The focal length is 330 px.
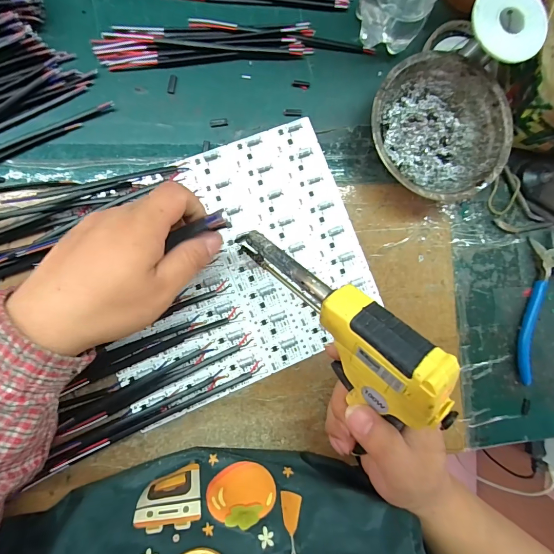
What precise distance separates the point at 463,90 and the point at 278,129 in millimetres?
177

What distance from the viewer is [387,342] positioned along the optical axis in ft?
0.614

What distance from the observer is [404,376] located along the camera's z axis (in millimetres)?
181

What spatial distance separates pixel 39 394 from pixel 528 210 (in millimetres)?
442

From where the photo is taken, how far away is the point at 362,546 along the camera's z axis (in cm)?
22.7

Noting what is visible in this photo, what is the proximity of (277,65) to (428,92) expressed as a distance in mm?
146

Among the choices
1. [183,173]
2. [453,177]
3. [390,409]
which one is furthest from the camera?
[453,177]

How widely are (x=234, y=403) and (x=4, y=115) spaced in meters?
0.309

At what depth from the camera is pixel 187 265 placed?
0.222 metres

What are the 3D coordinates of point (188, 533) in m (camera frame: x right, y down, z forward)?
(-0.059, 0.170, 0.221)

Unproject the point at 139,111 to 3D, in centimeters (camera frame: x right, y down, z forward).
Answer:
(-12.1, -14.6, 29.5)

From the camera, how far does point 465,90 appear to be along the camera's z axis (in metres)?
0.310

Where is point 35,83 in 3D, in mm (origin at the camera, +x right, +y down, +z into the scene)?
(-199, -159, 275)

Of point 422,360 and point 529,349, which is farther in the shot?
point 529,349

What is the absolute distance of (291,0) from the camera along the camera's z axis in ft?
1.012

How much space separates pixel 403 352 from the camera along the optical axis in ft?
0.598

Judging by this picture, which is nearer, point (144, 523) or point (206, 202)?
point (144, 523)

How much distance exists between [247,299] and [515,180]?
29.1 cm

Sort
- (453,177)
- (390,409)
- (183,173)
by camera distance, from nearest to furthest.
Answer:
(390,409) < (183,173) < (453,177)

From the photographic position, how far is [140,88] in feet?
0.966

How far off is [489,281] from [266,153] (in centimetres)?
25.2

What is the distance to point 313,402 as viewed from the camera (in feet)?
1.000
